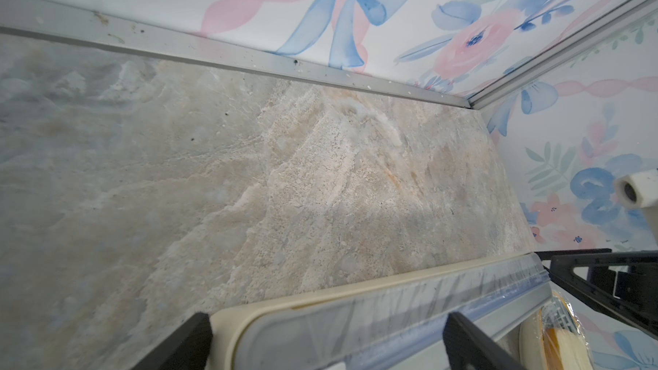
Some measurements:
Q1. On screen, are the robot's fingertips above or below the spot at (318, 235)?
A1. Below

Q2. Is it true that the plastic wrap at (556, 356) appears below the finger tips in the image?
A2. Yes

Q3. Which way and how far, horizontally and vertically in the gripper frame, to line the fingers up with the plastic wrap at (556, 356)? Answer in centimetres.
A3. Right 26.9cm, down 21.3cm

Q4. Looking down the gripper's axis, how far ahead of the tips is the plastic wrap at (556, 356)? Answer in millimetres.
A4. 109mm

